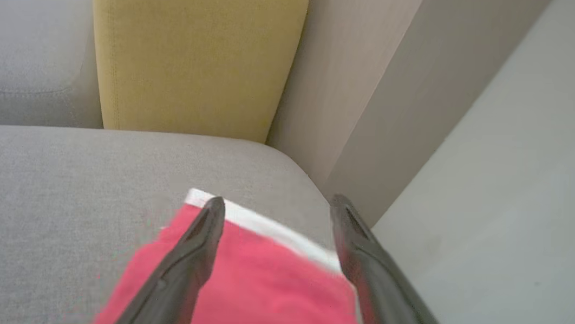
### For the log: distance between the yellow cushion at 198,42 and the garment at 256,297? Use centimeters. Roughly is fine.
35

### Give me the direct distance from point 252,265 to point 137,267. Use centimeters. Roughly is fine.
9

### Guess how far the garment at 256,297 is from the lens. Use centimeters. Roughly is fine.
21

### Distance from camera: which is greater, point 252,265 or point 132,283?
point 252,265

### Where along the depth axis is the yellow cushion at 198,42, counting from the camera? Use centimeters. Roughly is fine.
38

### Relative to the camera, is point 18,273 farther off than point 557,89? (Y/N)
N

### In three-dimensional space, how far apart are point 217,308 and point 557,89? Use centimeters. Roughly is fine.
50

